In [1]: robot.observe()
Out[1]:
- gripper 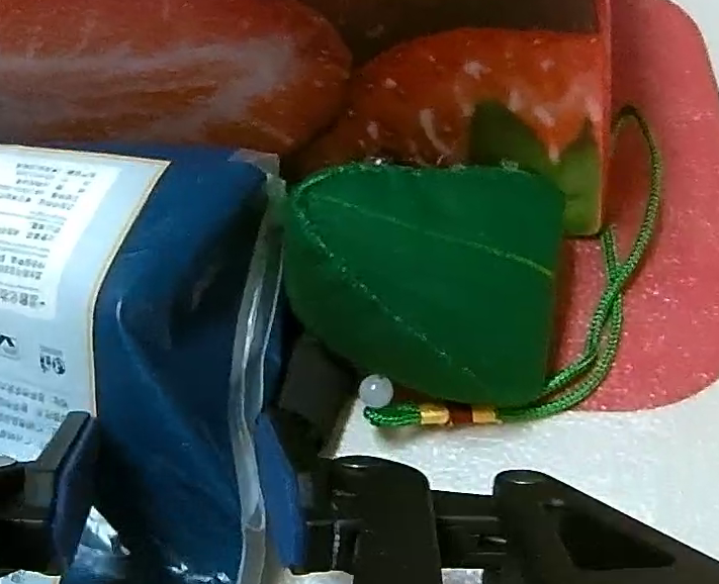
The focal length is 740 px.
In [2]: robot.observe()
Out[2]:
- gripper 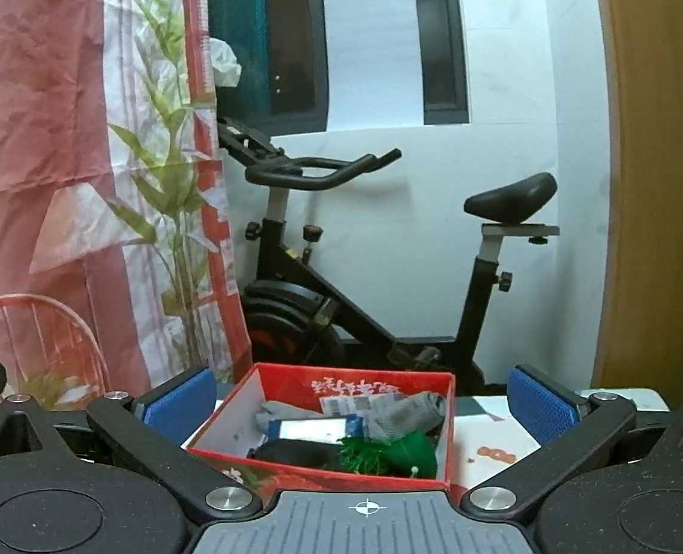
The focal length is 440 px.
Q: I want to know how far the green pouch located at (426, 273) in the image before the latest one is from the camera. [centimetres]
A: Around 16 centimeters.
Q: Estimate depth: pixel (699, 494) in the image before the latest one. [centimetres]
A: Around 16 centimeters.
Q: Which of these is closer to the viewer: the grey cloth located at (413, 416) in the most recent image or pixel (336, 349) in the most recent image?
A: The grey cloth located at (413, 416) in the most recent image.
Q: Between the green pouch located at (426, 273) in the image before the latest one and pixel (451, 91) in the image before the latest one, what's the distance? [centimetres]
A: Around 4 centimeters.
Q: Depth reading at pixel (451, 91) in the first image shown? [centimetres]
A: Around 17 centimeters.
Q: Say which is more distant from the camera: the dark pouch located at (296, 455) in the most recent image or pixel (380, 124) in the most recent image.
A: Pixel (380, 124) in the most recent image.
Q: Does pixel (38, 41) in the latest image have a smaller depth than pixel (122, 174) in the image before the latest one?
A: No.
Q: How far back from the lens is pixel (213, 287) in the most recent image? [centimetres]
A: Around 107 centimeters.
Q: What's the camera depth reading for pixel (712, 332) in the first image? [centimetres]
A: Around 18 centimeters.
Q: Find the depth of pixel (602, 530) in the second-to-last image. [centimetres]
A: Around 8 centimeters.
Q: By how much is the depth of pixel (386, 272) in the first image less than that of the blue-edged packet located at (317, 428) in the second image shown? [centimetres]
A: 42 centimeters.
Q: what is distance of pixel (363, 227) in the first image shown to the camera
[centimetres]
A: Around 16 centimeters.
